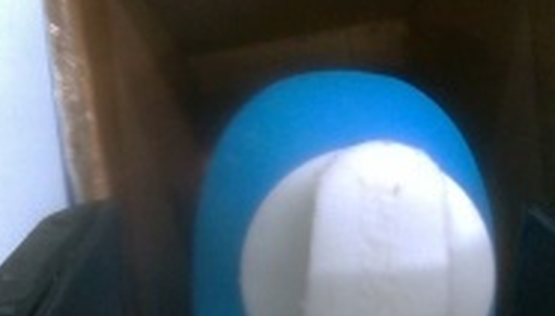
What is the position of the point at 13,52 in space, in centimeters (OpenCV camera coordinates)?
(-11.7, -4.7, 28.6)

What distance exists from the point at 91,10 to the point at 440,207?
82 mm

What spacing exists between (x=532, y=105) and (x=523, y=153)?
0.01m

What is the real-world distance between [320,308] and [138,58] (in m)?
0.11

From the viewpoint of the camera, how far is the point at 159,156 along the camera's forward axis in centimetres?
17.2

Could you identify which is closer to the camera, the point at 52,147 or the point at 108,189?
the point at 108,189

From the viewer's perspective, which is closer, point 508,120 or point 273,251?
point 273,251

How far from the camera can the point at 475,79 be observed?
179 mm

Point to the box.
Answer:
(129,22)

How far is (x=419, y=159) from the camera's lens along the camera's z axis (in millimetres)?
75

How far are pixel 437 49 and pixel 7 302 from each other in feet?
0.59

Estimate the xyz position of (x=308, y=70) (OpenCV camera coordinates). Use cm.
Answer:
(1.3, -3.7, 27.8)

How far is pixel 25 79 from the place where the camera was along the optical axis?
0.28 meters

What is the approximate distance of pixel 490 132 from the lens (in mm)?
169

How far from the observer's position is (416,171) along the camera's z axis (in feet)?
0.24

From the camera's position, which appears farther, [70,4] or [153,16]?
[153,16]

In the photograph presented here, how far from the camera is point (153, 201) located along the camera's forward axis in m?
0.16

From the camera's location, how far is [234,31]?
0.24 meters
